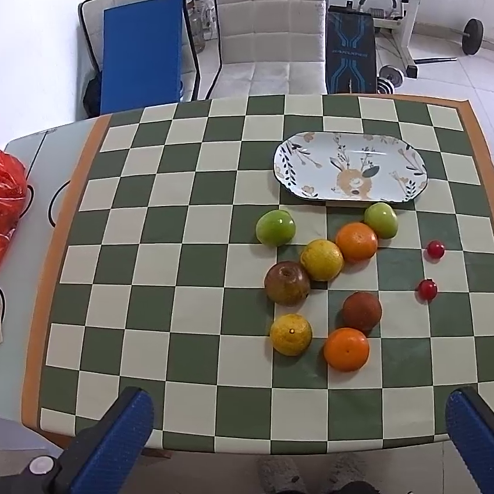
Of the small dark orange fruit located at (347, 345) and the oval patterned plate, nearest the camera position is the small dark orange fruit.
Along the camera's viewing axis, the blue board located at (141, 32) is 89.6 cm out.
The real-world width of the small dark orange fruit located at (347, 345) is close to 6.3 cm.
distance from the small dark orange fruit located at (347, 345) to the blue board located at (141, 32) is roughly 118.7 cm
